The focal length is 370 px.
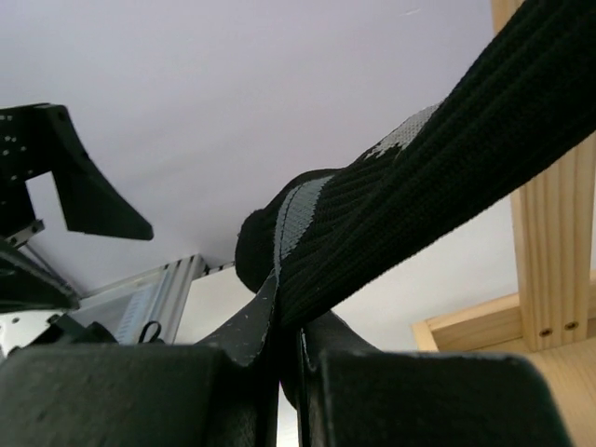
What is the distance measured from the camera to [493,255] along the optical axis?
43.5cm

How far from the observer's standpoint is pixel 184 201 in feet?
2.165

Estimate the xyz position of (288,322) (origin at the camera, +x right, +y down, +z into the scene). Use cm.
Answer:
(-0.2, 2.4, 9.1)

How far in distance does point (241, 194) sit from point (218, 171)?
0.057 meters

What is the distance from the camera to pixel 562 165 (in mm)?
221

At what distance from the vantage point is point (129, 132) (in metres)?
0.589

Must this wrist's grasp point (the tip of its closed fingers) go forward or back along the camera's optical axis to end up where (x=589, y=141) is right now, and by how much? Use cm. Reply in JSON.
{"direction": "forward", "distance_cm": 6.4}

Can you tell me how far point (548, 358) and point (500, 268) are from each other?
12.1 cm

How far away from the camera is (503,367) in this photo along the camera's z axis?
0.110ft

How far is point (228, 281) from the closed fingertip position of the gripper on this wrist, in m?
0.480

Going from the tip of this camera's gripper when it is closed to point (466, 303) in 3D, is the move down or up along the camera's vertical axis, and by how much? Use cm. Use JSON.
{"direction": "down", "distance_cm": 6.4}

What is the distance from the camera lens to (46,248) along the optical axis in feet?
2.331

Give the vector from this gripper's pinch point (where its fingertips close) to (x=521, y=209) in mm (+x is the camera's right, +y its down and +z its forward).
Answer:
(152, -31, 92)

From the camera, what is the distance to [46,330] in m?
0.396

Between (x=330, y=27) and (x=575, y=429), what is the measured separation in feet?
1.710

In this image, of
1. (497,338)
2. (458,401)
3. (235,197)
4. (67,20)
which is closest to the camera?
(458,401)

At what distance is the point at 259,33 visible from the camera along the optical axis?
0.513m

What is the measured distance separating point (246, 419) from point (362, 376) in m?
0.021

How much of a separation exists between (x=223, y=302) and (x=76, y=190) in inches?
12.91

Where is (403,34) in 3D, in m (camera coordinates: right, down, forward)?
(0.151, -0.274, 0.518)

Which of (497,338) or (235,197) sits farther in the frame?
(235,197)

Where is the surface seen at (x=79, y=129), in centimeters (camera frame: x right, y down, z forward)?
(-35.4, -15.7, 58.5)

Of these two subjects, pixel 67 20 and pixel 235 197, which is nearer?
pixel 67 20

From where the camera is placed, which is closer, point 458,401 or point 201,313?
point 458,401

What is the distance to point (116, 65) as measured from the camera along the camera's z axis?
534 mm

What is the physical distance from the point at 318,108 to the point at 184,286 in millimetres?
381

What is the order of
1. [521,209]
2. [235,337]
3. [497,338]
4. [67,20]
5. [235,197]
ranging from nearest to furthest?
1. [235,337]
2. [521,209]
3. [497,338]
4. [67,20]
5. [235,197]
